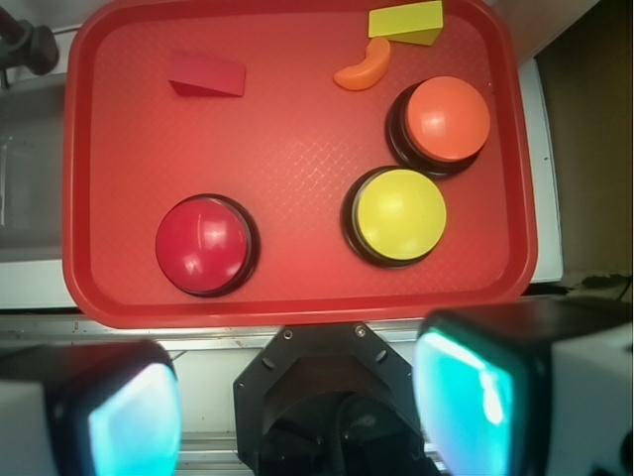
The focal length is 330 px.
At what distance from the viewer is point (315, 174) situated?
29.4 cm

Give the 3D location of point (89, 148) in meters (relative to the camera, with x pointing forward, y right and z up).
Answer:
(0.298, -0.201, 0.090)

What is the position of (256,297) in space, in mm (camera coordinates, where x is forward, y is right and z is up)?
(283, -39, -47)

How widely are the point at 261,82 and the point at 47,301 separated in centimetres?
29.6

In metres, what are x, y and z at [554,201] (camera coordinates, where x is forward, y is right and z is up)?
(0.293, 0.239, 0.039)

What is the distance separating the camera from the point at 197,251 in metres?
0.246

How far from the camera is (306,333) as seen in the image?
0.893 ft

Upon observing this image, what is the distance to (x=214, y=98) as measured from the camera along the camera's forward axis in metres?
0.300

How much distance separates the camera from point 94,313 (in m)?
0.272

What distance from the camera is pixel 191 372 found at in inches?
11.32

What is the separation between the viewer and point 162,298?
0.942ft

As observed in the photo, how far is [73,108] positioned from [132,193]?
9.9 centimetres

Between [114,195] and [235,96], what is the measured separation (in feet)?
0.475

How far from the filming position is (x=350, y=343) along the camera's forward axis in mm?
270

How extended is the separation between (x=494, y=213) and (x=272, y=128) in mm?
216

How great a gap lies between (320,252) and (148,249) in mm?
155

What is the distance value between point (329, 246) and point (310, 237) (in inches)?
0.72

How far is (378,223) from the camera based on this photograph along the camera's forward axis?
24.9 centimetres
